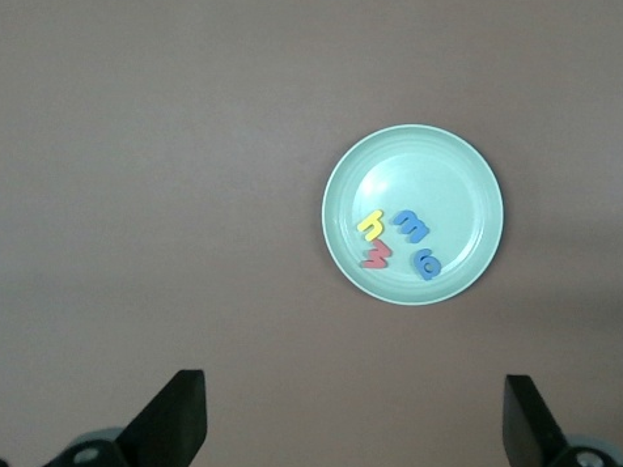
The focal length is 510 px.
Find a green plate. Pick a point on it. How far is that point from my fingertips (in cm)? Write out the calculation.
Where the fingertips would meet: pixel (355, 400), depth: about 16.4 cm
Green plate: pixel (422, 158), depth: about 57.6 cm
Ahead = object depth - fingertip depth = 57.6 - 16.4 = 41.2 cm
Right of the fingertips: about 4.9 cm
Down from the fingertips: about -11.8 cm
Total distance = sqrt(ahead^2 + right^2 + down^2) = sqrt(41.2^2 + 4.9^2 + (-11.8)^2) = 43.1 cm
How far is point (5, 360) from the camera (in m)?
0.624
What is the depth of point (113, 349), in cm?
61.5
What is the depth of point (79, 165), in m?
0.610
